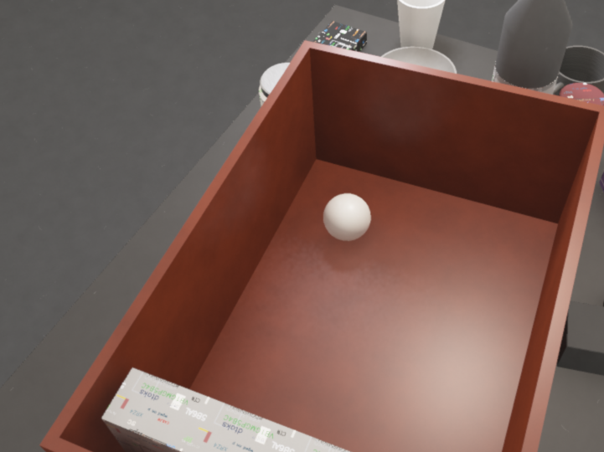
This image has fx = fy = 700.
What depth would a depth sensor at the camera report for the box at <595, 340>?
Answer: 82.9 cm.
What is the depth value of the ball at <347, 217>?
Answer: 95.4 cm.
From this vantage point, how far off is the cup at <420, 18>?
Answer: 118.1 cm.
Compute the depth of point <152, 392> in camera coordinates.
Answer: 66.1 cm.
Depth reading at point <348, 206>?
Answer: 95.8 cm.
